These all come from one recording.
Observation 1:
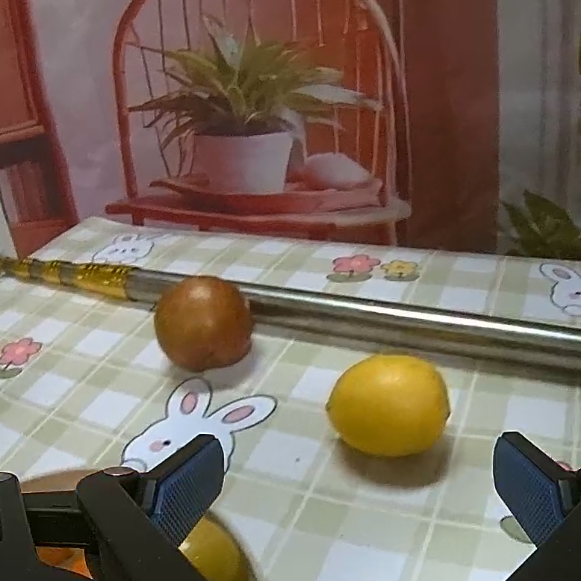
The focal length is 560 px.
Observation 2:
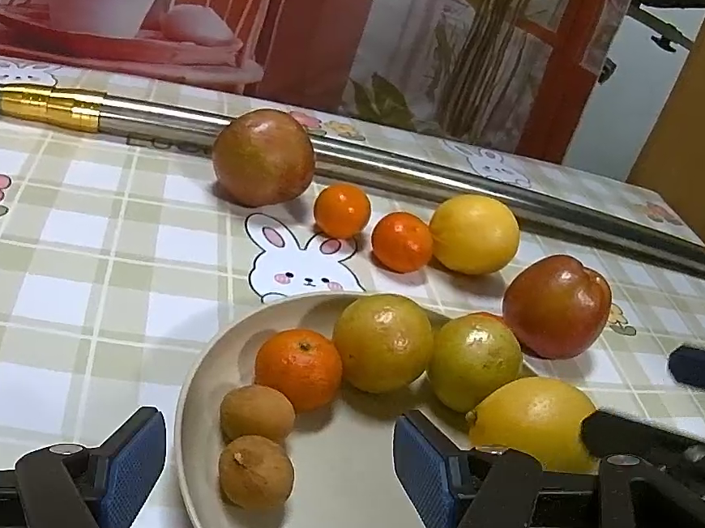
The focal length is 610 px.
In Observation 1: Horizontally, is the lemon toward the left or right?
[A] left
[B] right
[B]

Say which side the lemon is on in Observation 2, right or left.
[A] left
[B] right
[B]

